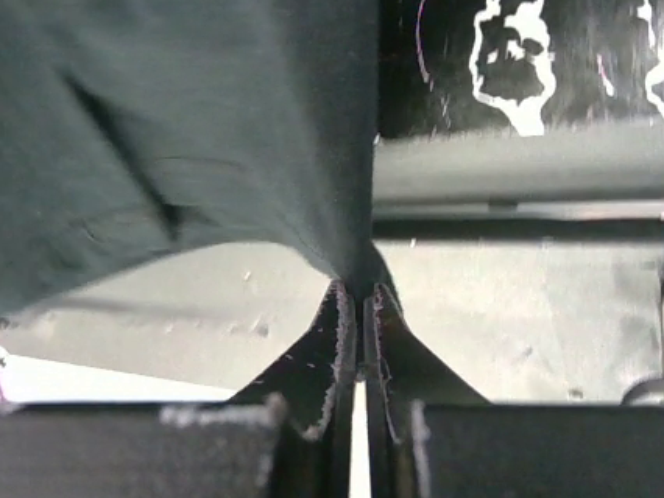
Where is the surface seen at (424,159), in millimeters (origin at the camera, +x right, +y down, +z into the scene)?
(31, -30, 204)

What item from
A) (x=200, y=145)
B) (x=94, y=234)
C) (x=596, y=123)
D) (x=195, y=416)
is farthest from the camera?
(x=94, y=234)

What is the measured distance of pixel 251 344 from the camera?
32.6 centimetres

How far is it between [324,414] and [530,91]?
13.0cm

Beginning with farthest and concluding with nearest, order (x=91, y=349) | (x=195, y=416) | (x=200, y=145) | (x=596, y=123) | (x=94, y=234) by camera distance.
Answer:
(x=91, y=349)
(x=94, y=234)
(x=200, y=145)
(x=596, y=123)
(x=195, y=416)

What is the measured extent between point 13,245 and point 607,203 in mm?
250

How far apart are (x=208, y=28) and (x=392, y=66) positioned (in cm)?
6.4

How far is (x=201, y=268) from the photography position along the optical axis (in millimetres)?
300

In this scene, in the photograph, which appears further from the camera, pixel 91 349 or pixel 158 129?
pixel 91 349

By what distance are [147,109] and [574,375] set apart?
197 mm

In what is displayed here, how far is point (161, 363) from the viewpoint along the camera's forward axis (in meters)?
0.386

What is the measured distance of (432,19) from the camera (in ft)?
0.552

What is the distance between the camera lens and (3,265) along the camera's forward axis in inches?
11.15

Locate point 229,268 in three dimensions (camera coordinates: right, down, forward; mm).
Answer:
(-47, 9, 289)

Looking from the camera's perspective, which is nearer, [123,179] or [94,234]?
[123,179]

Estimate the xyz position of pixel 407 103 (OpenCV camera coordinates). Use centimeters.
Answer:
(2.4, -4.6, 19.1)

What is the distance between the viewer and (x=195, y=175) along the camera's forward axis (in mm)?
248

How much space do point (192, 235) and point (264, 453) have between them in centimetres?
24.0

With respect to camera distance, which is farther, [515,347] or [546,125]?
[515,347]

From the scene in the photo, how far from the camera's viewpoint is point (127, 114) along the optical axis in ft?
0.792

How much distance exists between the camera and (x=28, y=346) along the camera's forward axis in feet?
1.502

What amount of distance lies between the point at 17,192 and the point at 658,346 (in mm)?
270

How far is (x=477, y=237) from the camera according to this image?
21.7 cm
